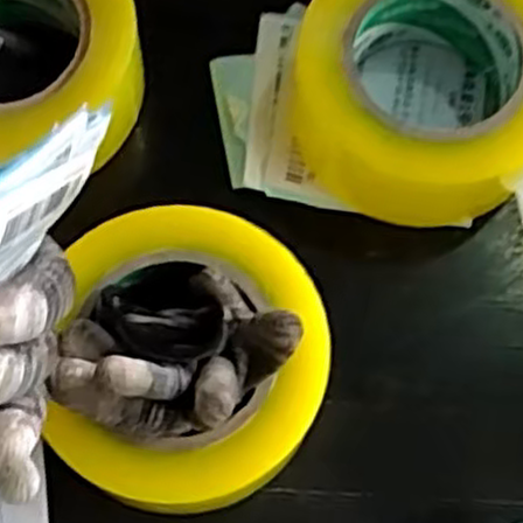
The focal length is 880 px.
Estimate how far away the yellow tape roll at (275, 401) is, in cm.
37.5
